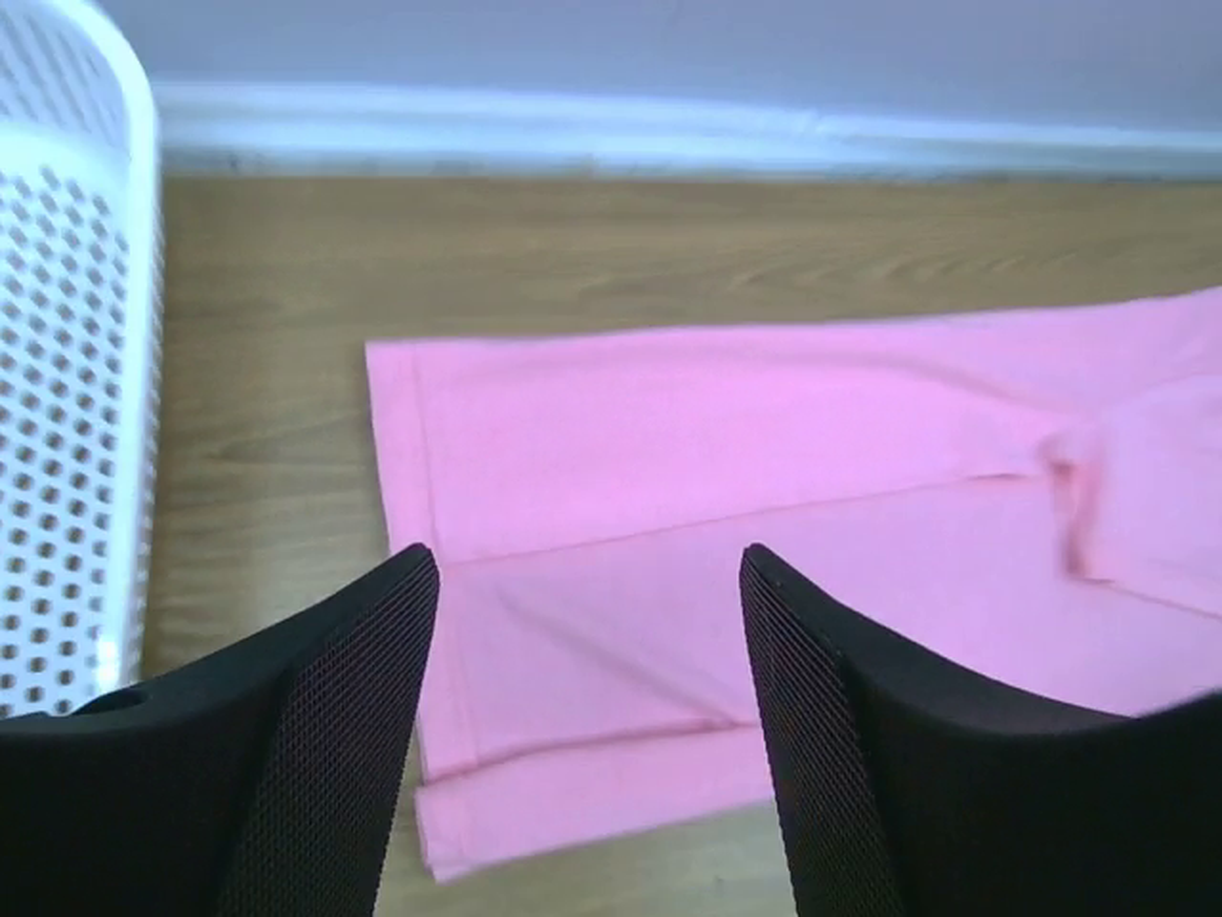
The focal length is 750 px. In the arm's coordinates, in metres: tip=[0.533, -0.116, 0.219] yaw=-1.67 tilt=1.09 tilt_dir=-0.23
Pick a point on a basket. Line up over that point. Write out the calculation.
Basket: pixel (79, 115)
Spot straight below the gripper: (497, 587)
Error right in the image ≈ -0.194 m
Error up in the image ≈ 0.210 m
Image right, in the arm's axes = (cos(yaw), sin(yaw)) = (cos(-1.67), sin(-1.67)) = (-0.099, -0.995)
Image up, in the arm's axes = (-sin(yaw), cos(yaw)) = (0.995, -0.099)
Move = error right × image right + error up × image up = -0.194 × (-0.099, -0.995) + 0.210 × (0.995, -0.099) = (0.228, 0.172) m
Goal = tip + move = (0.533, -0.116) + (0.228, 0.172) = (0.761, 0.056) m
Length of the move = √(0.228² + 0.172²) = 0.286 m
Lined up before the move (within 0.02 m)? 0.286 ≥ 0.02, so no
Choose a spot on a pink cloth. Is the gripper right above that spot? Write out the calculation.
Pink cloth: pixel (999, 482)
Spot straight below the gripper: (497, 587)
Error right in the image ≈ 0.298 m
Error up in the image ≈ 0.061 m
Image right, in the arm's axes = (cos(yaw), sin(yaw)) = (cos(-1.67), sin(-1.67)) = (-0.099, -0.995)
Image up, in the arm's axes = (-sin(yaw), cos(yaw)) = (0.995, -0.099)
Move = error right × image right + error up × image up = 0.298 × (-0.099, -0.995) + 0.061 × (0.995, -0.099) = (0.031, -0.303) m
Goal = tip + move = (0.533, -0.116) + (0.031, -0.303) = (0.564, -0.419) m
Length of the move = √(0.031² + (-0.303)²) = 0.305 m
Lined up (within 0.02 m)? 0.305 ≥ 0.02, so no
